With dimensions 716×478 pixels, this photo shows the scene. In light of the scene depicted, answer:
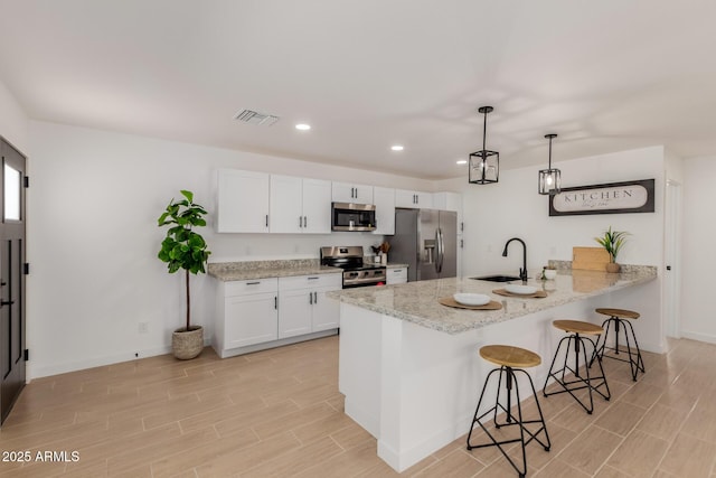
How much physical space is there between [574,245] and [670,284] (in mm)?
1322

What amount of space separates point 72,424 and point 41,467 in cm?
47

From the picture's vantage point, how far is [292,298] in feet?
13.6

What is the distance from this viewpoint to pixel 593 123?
10.1 feet

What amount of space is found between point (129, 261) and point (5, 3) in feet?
8.59

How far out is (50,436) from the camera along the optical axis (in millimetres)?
2291

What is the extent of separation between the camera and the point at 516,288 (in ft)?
8.41

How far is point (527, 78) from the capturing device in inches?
87.4

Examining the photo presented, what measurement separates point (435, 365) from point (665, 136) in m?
3.52

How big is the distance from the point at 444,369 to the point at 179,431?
189cm

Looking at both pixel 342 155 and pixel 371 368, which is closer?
pixel 371 368

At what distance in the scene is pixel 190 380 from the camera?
3188 mm

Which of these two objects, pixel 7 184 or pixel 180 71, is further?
pixel 7 184

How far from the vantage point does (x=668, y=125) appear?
3.15 meters

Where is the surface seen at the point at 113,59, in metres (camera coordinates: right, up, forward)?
(-1.48, 1.09, 2.04)

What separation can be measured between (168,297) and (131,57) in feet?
8.83

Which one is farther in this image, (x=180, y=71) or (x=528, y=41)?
(x=180, y=71)

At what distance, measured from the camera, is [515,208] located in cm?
523

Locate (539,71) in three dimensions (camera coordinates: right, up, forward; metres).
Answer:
(1.14, 1.05, 2.11)

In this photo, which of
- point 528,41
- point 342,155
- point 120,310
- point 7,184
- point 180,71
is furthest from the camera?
point 342,155

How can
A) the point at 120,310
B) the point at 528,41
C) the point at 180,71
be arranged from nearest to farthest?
the point at 528,41 → the point at 180,71 → the point at 120,310

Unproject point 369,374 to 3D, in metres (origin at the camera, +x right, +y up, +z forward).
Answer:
(0.08, -0.95, 2.35)

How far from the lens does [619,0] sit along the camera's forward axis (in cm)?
147
